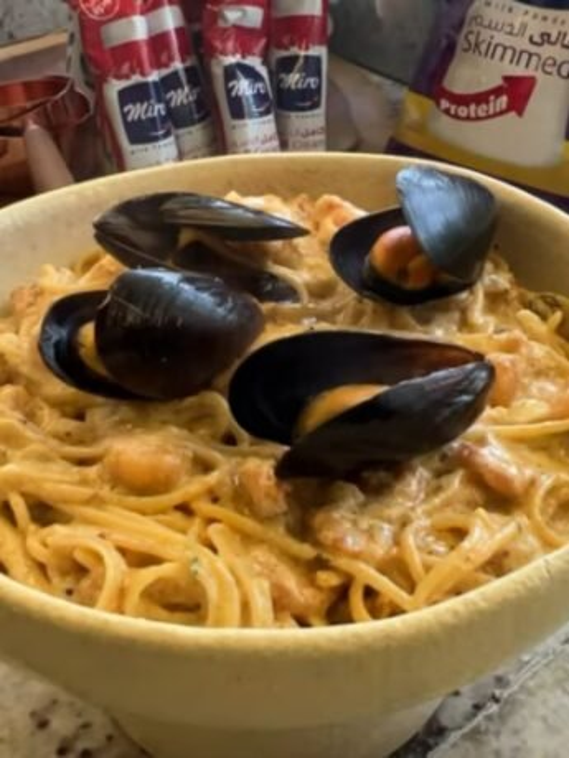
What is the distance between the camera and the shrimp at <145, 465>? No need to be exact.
49 centimetres

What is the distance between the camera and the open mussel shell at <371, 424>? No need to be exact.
46 centimetres

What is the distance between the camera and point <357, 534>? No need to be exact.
47 centimetres

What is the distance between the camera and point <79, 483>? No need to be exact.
49 centimetres

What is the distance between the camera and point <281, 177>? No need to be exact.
61 centimetres

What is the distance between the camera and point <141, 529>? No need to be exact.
48 centimetres

